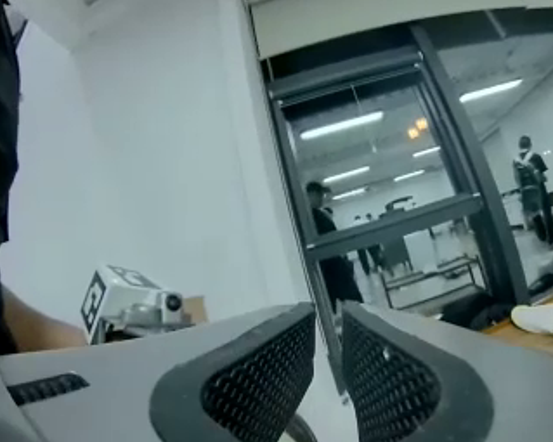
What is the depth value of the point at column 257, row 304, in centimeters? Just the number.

96.4

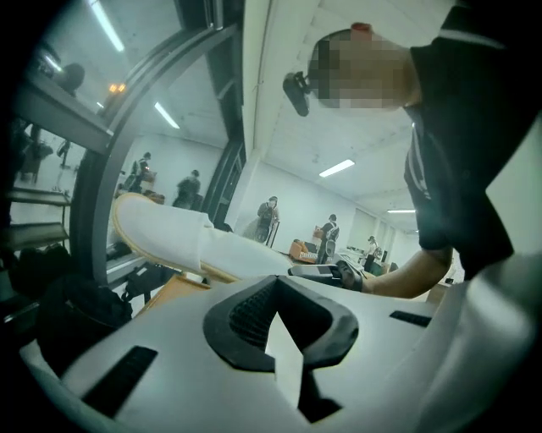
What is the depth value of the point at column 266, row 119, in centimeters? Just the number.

197.3

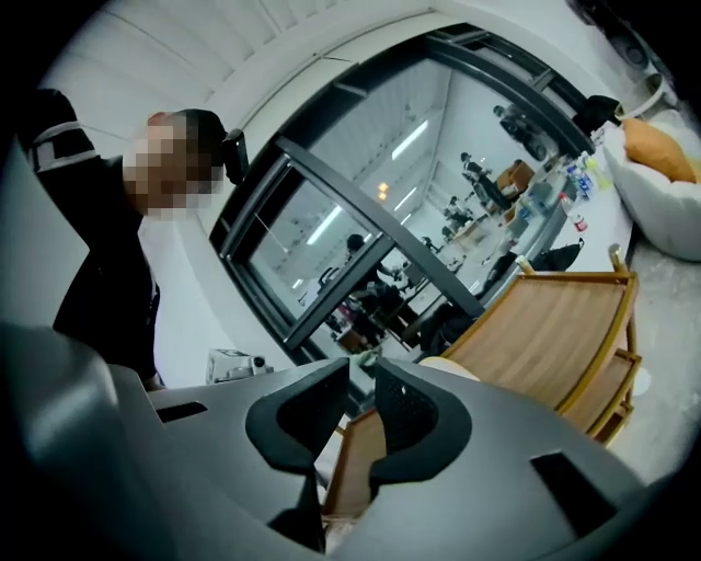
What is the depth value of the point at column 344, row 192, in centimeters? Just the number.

77.7

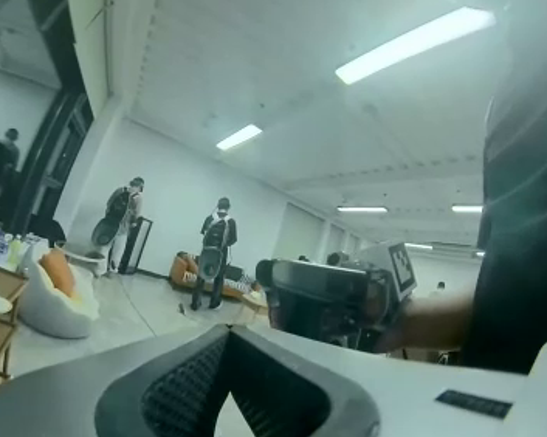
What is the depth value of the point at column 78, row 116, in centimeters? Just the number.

199.1

